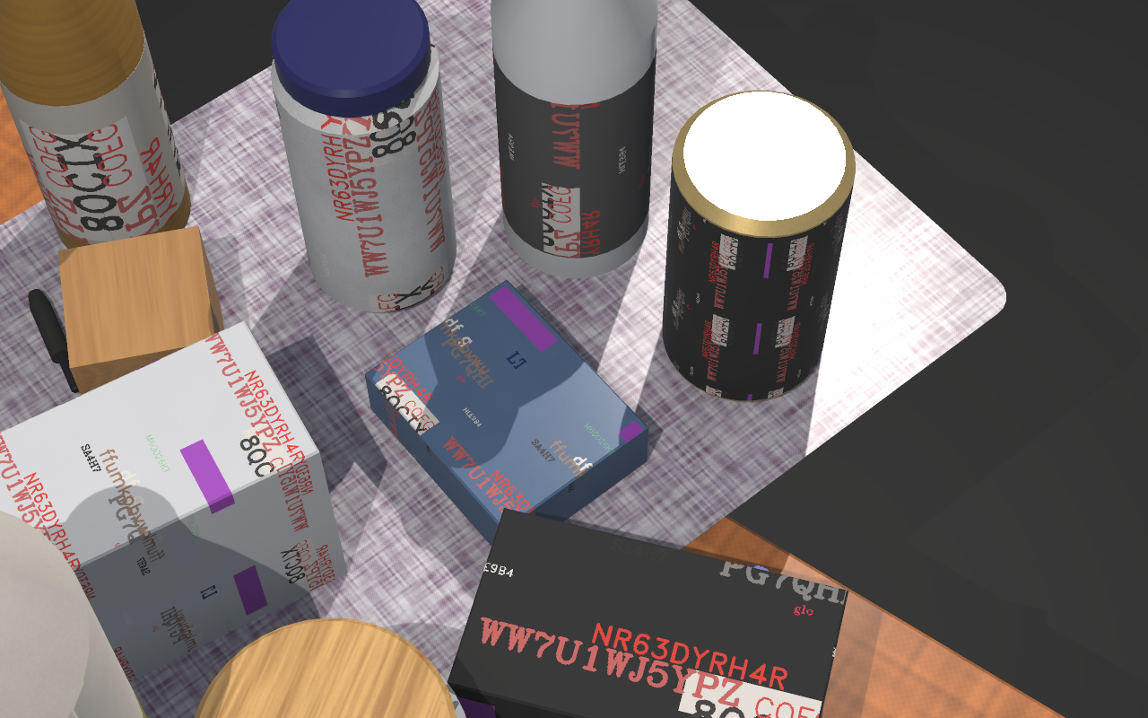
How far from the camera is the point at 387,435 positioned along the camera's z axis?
2.620 feet

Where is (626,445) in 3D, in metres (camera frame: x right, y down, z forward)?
(0.020, 0.033, 0.766)

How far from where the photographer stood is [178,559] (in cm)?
69.2

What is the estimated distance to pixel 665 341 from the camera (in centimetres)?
80.8

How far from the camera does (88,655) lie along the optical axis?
0.499 m

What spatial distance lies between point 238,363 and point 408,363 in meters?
0.095

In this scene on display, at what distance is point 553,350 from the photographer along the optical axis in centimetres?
78.5

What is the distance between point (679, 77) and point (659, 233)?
86 mm

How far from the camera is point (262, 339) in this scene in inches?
32.39

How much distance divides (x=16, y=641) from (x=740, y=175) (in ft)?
1.088

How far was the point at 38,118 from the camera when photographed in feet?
2.499

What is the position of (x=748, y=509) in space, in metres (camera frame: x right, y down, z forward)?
(0.134, 0.115, 1.542)

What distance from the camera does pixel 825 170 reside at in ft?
2.344

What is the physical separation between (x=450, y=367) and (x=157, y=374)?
12.6 centimetres

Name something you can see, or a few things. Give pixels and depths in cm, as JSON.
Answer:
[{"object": "box", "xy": [507, 414], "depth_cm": 77.0}, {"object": "plug", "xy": [51, 333], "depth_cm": 81.5}]

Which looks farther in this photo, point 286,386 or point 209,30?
point 209,30

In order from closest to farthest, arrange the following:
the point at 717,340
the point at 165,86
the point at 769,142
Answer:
1. the point at 769,142
2. the point at 717,340
3. the point at 165,86

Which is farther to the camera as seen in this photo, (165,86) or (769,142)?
(165,86)
